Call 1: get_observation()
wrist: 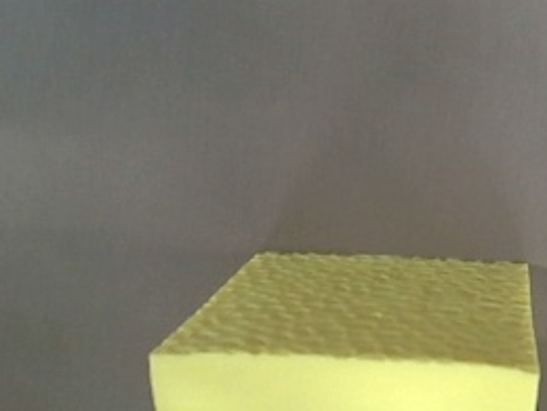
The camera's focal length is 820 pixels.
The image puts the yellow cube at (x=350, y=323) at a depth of 14 centimeters.
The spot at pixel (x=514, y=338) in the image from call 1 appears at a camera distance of 13 centimeters.
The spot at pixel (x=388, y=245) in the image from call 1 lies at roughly 18 centimeters from the camera.
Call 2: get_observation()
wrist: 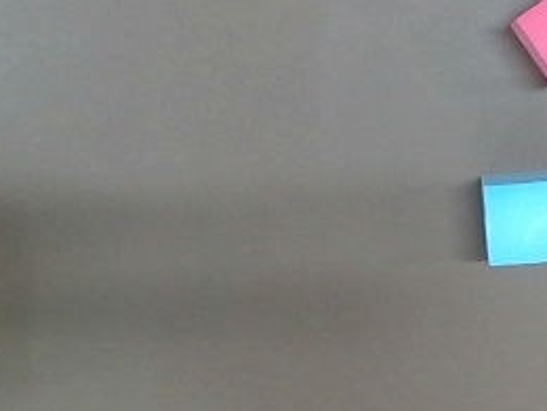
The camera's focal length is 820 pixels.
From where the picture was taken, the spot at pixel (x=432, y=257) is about 65 centimeters away.
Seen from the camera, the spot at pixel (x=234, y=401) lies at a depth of 71 centimeters.
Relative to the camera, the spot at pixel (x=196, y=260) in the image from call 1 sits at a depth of 19 centimeters.
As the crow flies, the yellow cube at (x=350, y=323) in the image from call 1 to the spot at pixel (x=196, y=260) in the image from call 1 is 6 centimeters.
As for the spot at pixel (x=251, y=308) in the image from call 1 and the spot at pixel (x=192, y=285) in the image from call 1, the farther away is the spot at pixel (x=192, y=285) in the image from call 1.
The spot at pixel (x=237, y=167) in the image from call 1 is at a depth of 18 centimeters.
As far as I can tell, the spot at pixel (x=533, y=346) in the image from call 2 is 65 centimeters from the camera.
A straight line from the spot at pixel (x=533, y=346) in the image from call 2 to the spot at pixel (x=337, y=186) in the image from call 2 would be 20 centimeters long.
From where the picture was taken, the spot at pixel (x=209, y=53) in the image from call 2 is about 67 centimeters away.
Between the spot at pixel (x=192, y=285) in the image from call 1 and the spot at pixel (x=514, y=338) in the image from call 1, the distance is 8 centimeters.
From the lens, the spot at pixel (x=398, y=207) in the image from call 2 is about 65 centimeters away.
